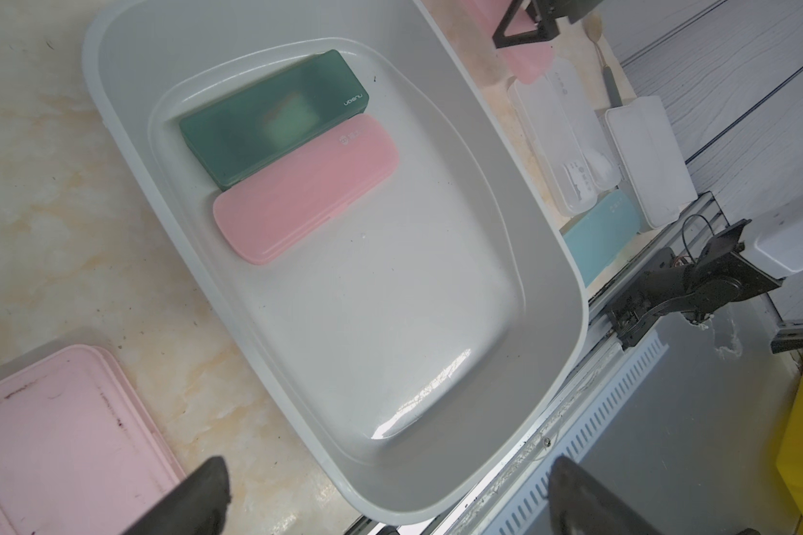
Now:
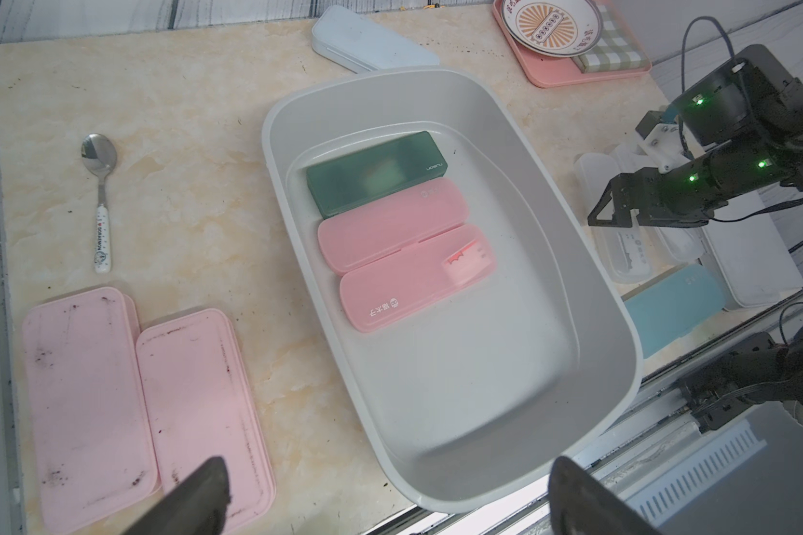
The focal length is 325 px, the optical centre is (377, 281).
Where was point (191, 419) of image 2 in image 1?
[78, 501]
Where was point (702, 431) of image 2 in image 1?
[624, 348]
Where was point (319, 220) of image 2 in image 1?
[214, 193]
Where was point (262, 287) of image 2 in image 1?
[147, 296]
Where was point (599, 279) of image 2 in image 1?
[544, 225]
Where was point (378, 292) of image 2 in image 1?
[307, 276]
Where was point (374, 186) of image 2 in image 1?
[281, 135]
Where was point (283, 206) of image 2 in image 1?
[147, 188]
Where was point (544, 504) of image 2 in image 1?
[502, 455]
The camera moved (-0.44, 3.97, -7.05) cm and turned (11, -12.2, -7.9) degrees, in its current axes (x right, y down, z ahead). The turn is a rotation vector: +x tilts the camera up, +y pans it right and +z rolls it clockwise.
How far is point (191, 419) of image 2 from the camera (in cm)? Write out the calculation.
Match in image 1: (78, 501)
Lens distortion: small, but non-square pixels can throw off triangulation
Depth by eye ~ 31.4 cm
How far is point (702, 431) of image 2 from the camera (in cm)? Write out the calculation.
Match in image 1: (624, 348)
Lens distortion: small, but non-square pixels can throw off triangulation
Depth by eye ~ 42.5 cm
